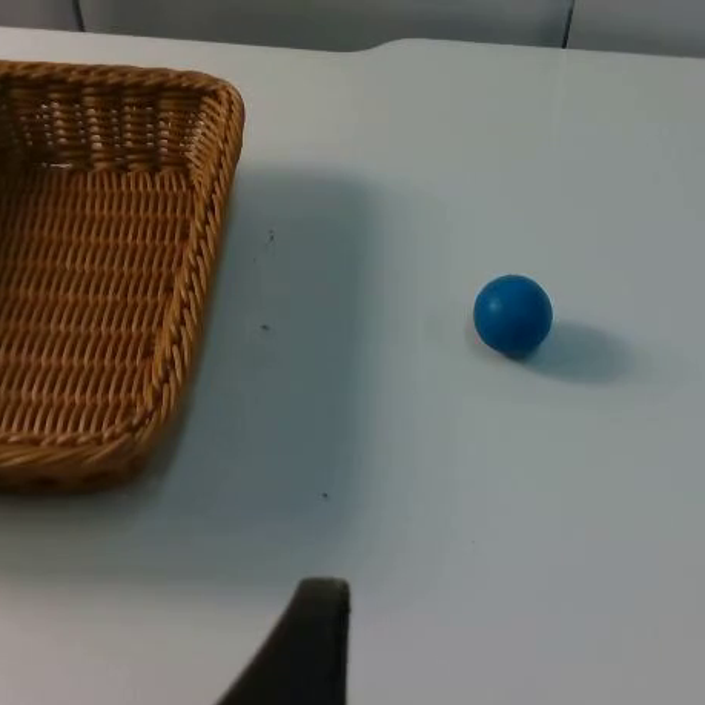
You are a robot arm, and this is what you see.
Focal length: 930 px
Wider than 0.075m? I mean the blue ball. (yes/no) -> No
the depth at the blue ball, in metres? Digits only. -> 0.490
